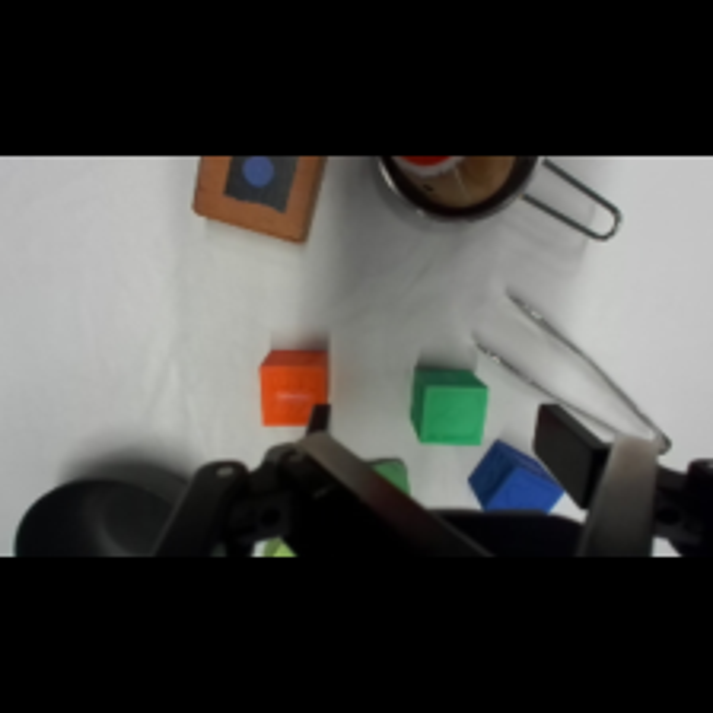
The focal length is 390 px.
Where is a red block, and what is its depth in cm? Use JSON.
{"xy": [294, 386], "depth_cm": 33.1}
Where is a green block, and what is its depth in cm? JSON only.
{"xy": [447, 402], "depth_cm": 33.7}
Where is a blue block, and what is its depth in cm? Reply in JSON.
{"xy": [514, 479], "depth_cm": 36.0}
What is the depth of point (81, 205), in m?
0.34
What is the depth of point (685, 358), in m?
0.39
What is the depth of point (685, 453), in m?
0.42
